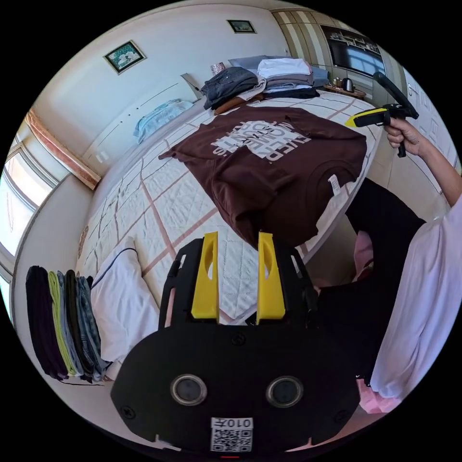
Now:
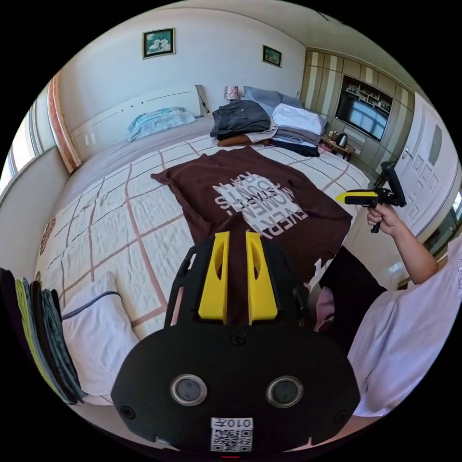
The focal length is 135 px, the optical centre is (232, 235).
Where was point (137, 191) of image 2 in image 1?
[149, 173]
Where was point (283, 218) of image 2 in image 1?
[282, 145]
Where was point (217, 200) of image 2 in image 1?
[215, 151]
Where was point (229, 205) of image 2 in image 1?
[226, 150]
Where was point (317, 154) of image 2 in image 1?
[317, 94]
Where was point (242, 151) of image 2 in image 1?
[238, 110]
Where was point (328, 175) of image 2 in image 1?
[332, 108]
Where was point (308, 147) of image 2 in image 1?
[304, 89]
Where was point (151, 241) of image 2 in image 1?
[160, 201]
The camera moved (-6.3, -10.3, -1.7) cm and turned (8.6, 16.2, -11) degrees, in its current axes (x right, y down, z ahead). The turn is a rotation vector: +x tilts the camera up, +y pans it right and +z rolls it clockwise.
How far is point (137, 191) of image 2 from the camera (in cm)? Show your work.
In image 1: (149, 173)
Lens distortion: too large to triangulate
Depth ≈ 41.1 cm
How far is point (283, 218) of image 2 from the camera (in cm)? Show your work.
In image 1: (282, 145)
Lens distortion: too large to triangulate
Depth ≈ 33.0 cm
